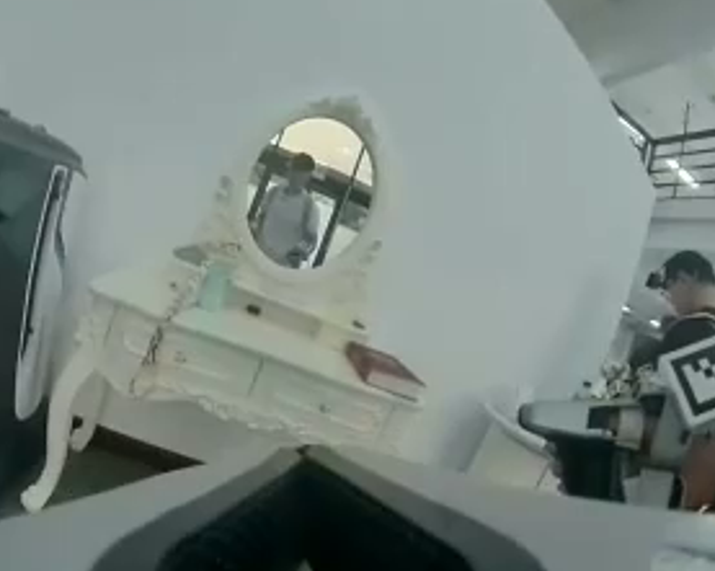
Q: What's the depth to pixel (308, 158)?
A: 1.36 m
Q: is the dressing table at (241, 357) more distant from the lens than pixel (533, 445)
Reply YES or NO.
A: NO
